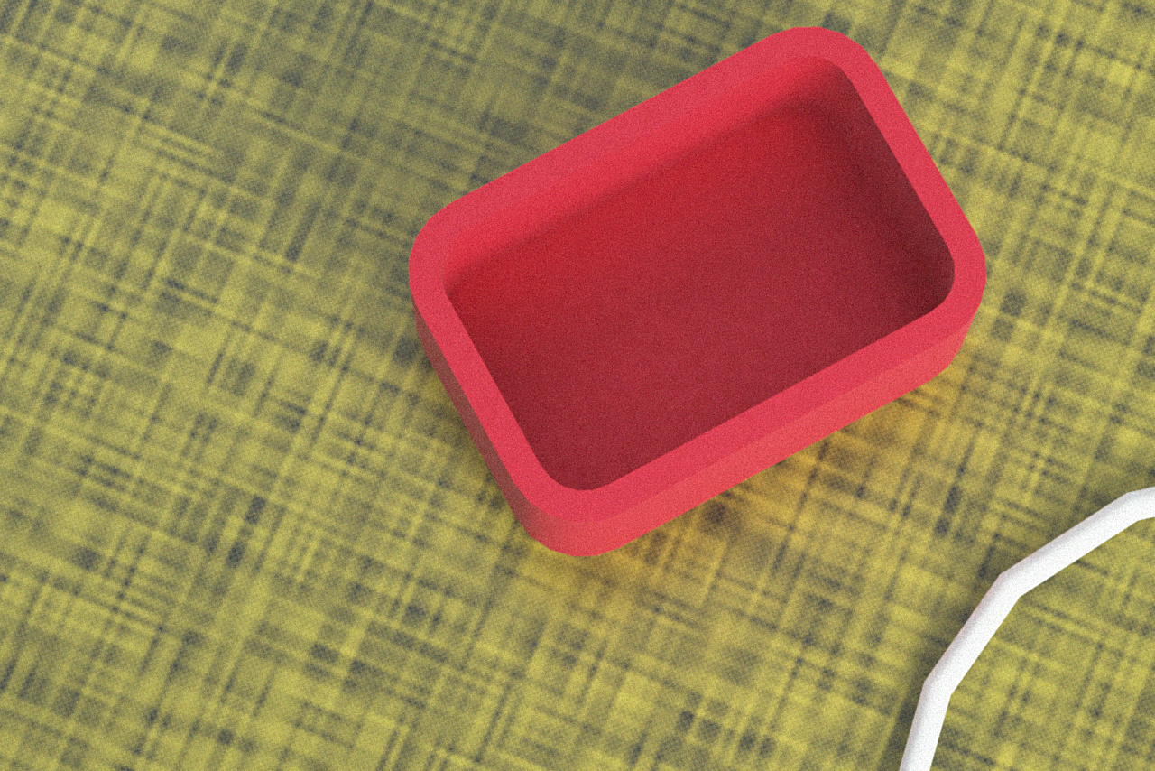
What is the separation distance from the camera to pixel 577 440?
29.40 inches

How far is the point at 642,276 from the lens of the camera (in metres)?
0.754

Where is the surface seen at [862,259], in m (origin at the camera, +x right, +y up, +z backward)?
(0.055, 0.025, -0.755)

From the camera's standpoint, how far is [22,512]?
747mm

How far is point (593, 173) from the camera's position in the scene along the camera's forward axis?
733mm

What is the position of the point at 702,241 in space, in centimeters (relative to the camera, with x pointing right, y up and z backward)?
(2.4, 2.8, -75.6)

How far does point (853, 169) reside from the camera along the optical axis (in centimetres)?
75.9

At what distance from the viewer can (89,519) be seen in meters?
0.746

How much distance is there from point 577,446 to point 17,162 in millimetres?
124

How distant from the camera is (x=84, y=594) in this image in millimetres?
743

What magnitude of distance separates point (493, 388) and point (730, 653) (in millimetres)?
72

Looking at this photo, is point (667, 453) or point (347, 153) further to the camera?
point (347, 153)

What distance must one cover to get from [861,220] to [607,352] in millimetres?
56

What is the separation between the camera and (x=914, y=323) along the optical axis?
2.356 ft

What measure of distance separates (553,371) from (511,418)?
38 mm

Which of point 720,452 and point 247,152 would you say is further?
point 247,152
